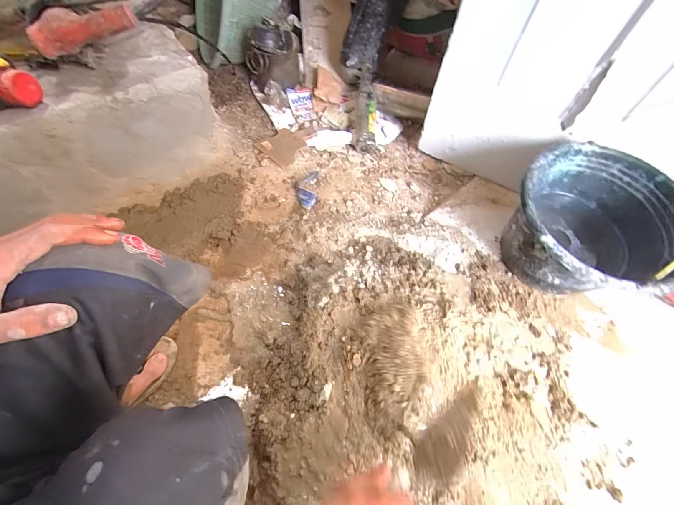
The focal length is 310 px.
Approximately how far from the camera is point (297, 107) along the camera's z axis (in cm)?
95.4

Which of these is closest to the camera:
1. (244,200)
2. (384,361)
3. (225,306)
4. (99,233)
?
(99,233)

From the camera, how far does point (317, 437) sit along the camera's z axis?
49.2 cm

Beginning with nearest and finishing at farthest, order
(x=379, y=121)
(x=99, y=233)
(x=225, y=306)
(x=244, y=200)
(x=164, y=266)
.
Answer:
1. (x=99, y=233)
2. (x=164, y=266)
3. (x=225, y=306)
4. (x=244, y=200)
5. (x=379, y=121)

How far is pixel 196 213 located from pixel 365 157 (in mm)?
471

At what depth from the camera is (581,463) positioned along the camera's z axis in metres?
0.508

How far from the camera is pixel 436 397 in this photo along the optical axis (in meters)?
0.545

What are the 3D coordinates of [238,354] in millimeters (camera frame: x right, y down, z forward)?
(-195, 200, 602)

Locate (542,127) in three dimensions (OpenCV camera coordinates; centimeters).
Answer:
(43.0, -26.2, 63.9)

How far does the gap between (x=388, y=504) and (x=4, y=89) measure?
2.718 ft

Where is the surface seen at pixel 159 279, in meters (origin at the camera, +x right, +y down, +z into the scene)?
(-0.178, 0.027, 0.307)

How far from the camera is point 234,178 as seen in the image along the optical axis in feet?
2.704

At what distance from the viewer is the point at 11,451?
0.276 metres

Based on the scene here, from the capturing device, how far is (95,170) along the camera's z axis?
0.662 meters

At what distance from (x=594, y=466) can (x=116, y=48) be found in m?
1.182

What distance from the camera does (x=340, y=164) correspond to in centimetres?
85.4

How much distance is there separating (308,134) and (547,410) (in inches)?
32.78

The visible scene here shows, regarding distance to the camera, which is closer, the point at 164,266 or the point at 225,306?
the point at 164,266

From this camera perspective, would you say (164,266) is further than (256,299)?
No

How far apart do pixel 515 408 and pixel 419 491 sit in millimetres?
212

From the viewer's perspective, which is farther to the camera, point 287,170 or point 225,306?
point 287,170

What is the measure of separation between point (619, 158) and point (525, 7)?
326 millimetres

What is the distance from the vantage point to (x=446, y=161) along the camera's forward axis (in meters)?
0.817
